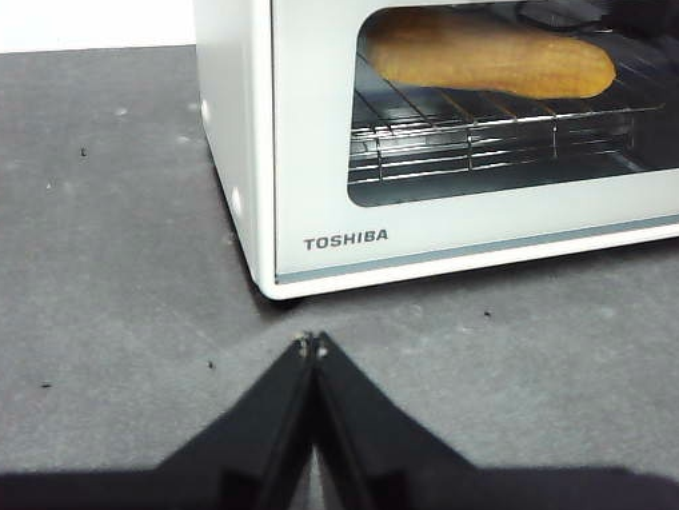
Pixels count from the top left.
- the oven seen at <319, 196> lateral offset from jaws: right 0.2 cm
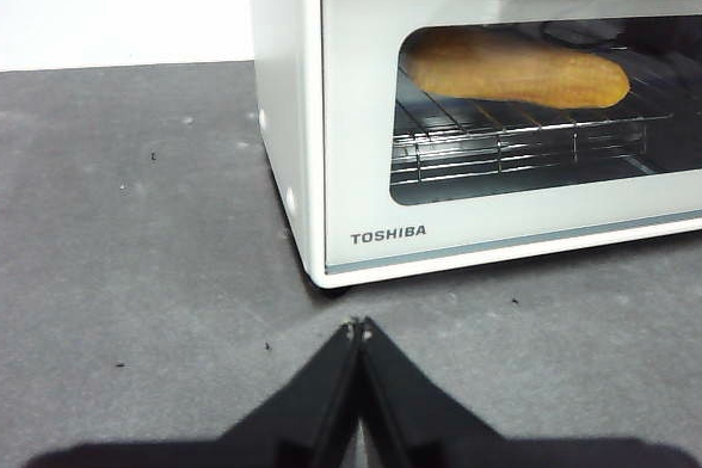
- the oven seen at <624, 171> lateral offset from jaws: right 14.8 cm
